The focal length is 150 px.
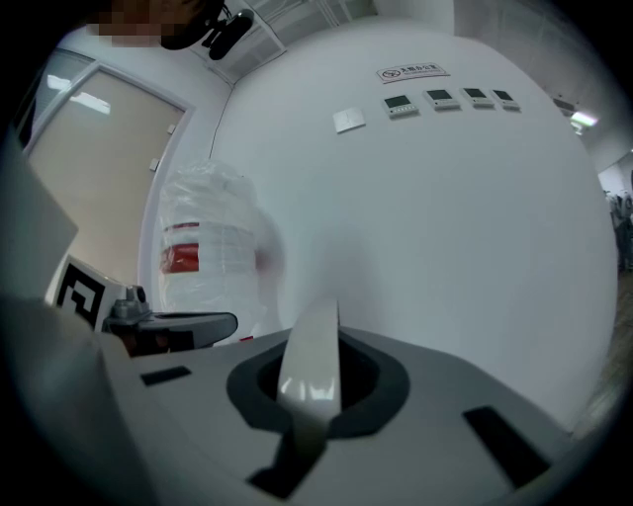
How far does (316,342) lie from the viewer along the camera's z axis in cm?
6.5

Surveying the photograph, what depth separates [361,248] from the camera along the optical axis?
0.314m

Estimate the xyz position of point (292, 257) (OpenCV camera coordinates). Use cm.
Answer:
(-7.2, 1.4, 38.9)

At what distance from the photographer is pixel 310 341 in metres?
0.066

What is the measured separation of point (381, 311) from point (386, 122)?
1.564 ft

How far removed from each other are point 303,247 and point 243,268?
0.498ft

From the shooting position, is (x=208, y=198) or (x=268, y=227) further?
(x=268, y=227)

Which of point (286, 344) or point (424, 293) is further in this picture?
point (424, 293)

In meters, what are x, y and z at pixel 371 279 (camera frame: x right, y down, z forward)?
(0.108, 0.056, 0.299)

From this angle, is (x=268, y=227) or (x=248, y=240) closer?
(x=248, y=240)

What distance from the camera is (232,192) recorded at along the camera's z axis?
0.273 meters

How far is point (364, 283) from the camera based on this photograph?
0.304 meters

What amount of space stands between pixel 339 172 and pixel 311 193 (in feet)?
0.303

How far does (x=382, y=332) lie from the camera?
27.6 cm

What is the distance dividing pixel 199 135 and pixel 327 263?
53.26 inches

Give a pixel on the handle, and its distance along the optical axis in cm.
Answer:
(311, 372), 5.1 cm

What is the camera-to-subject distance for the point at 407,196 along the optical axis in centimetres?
27.9

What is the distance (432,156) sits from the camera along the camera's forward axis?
25.6 centimetres
